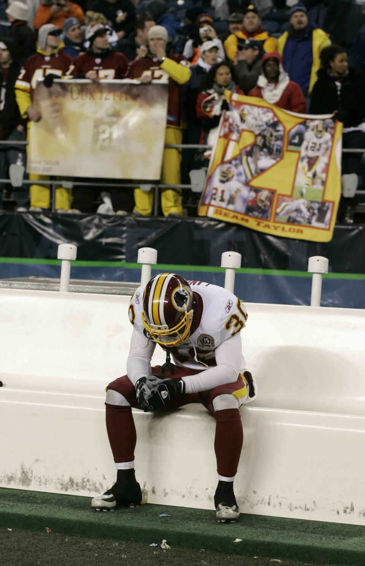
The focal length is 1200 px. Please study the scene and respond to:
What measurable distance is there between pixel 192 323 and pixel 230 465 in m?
0.63

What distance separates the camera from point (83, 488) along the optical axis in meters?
5.34

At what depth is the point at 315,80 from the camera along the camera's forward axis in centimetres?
1177

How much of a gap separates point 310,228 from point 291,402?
14.8 ft

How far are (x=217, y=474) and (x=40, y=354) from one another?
6.88 feet

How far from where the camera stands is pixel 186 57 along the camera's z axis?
13.0 meters

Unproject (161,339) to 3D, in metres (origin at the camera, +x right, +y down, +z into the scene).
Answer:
(-0.09, 0.23, 4.91)

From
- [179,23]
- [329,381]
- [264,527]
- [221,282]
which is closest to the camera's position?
[264,527]

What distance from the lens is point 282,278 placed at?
10.7 meters

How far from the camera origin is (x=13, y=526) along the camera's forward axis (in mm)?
4758

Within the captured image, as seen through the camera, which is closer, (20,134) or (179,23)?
(20,134)

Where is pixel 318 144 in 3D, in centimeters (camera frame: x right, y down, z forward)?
(121, -123, 1066)

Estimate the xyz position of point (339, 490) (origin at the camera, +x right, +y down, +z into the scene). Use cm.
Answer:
(65, 85, 494)

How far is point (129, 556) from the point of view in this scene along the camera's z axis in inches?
171

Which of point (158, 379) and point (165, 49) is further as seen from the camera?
point (165, 49)

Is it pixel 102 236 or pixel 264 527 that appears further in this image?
pixel 102 236

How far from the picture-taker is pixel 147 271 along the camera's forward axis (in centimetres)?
737

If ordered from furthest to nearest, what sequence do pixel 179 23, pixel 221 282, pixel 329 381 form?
pixel 179 23, pixel 221 282, pixel 329 381

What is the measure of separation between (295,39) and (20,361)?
6.32m

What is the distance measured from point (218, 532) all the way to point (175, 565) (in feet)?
1.29

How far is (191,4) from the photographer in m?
15.5

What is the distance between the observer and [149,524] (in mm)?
4684

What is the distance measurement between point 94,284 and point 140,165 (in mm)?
2653
